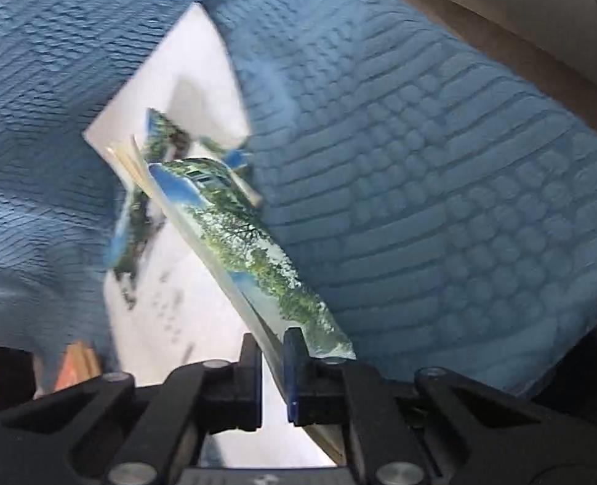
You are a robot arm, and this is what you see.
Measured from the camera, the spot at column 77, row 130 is 42.5 centimeters away.
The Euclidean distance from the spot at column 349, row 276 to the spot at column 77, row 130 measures 35.4 centimeters.
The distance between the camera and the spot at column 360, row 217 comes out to 22.1 centimeters.
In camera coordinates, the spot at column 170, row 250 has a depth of 35.5 centimeters.
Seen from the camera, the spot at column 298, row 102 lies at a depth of 26.6 centimeters.
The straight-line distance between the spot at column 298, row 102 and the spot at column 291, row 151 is 3.1 centimeters.
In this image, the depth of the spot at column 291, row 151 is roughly 26.6 centimeters.
